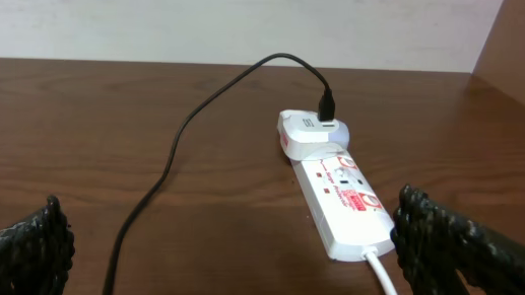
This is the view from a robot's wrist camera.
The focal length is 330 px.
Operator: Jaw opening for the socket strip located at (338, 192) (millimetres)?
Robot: Around 62 mm
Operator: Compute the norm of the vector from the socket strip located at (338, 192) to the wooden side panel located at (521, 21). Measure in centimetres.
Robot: Around 52.8 cm
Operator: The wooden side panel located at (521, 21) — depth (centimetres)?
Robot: Around 55.8 cm
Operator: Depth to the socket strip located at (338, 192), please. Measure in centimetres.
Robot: Around 30.4 cm
